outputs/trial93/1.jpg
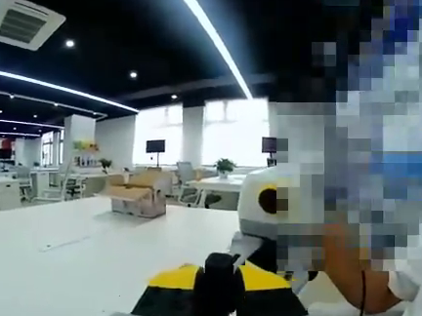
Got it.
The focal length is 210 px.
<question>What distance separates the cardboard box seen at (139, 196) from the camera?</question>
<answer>It's 0.78 m away.</answer>
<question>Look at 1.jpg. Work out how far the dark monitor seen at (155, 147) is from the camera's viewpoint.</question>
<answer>Its depth is about 6.12 m.</answer>
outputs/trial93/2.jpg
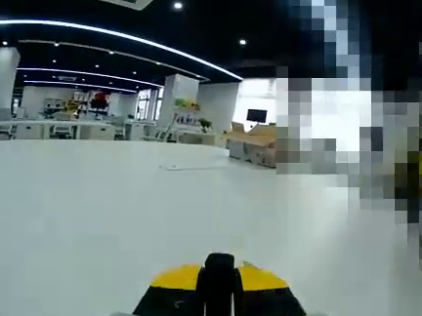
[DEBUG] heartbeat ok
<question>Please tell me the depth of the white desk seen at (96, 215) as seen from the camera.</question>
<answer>Estimated at 0.25 m.</answer>
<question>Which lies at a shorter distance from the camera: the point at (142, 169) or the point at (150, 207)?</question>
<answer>The point at (150, 207) is in front.</answer>
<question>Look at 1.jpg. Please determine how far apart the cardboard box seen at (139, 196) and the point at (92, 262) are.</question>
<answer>Approximately 0.39 m.</answer>
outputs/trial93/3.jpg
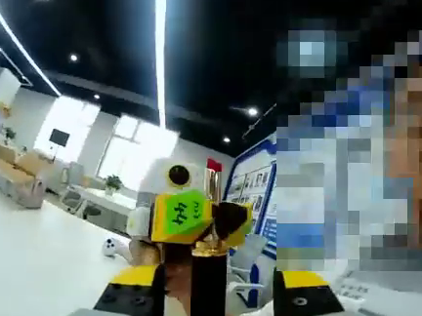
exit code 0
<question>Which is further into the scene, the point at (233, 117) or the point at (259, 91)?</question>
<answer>The point at (233, 117), I'd say.</answer>
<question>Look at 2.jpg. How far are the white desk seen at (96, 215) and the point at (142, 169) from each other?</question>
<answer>Somewhere around 0.30 m.</answer>
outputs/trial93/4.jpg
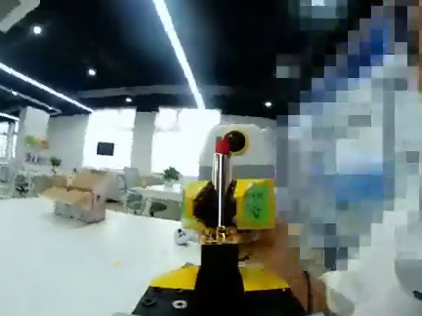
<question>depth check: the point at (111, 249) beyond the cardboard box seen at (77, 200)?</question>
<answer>no</answer>
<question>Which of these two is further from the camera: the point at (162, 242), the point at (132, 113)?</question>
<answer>It would be the point at (132, 113).</answer>
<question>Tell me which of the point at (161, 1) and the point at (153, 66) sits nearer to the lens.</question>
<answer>The point at (161, 1) is closest.</answer>
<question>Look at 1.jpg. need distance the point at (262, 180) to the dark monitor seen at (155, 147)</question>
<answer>Best guess: 6.21 m.</answer>
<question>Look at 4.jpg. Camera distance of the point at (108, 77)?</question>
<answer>That's 4.22 m.</answer>
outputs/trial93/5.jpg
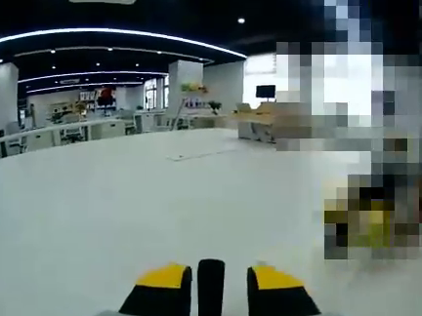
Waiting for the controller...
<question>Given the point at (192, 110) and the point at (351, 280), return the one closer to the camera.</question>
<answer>It looks like the point at (351, 280) is nearer.</answer>
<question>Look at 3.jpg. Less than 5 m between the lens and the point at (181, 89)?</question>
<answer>yes</answer>
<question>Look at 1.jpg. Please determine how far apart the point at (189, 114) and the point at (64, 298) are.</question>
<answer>It's about 6.13 m.</answer>
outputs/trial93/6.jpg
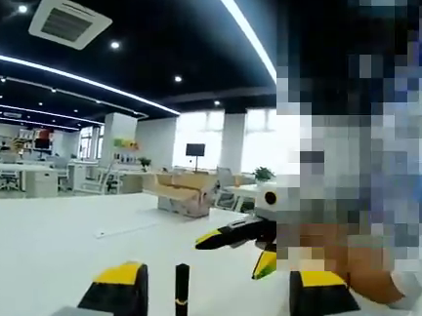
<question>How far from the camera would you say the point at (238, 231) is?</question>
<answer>Its depth is about 0.33 m.</answer>
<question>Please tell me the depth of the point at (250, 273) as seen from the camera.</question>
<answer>Estimated at 0.42 m.</answer>
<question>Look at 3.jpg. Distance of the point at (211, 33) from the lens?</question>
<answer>2.44 m from the camera.</answer>
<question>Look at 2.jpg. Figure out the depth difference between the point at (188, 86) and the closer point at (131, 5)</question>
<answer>It's 3.48 m deeper.</answer>
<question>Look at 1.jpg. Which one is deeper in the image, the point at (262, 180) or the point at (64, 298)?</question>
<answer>the point at (64, 298)</answer>
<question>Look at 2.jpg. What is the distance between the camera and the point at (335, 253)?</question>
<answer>0.23 m, roughly.</answer>
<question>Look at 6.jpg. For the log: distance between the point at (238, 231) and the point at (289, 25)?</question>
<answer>It comes to 3.03 m.</answer>
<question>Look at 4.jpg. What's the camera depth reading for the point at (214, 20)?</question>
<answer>Depth: 2.47 m.</answer>
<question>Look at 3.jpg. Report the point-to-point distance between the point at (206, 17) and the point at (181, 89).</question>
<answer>About 1.86 m, straight-line.</answer>
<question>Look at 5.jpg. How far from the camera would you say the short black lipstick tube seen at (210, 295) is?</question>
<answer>About 0.10 m.</answer>
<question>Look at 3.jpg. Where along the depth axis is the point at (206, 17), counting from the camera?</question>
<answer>The point at (206, 17) sits about 2.19 m away.</answer>
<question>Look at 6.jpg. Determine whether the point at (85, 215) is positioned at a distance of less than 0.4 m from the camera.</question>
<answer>no</answer>
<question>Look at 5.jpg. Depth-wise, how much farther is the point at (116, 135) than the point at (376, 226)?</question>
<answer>That's about 2.99 m.</answer>
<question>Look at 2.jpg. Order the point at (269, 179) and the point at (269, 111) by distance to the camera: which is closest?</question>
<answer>The point at (269, 179) is in front.</answer>
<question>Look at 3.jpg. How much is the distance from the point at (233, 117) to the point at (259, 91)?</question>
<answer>roughly 1.11 m</answer>
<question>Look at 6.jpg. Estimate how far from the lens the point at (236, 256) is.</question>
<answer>The depth is 0.51 m.</answer>
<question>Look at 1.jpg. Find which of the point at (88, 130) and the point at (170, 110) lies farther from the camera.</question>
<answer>That would be the point at (170, 110).</answer>
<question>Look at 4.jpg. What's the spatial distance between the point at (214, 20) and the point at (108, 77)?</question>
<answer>approx 3.05 m</answer>
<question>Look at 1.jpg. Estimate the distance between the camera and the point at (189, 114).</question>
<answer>About 6.15 m.</answer>
